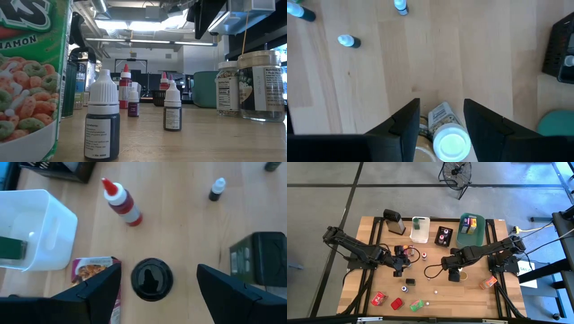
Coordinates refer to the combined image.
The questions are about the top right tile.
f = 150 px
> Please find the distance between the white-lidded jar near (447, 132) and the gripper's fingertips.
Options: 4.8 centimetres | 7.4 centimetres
7.4 centimetres
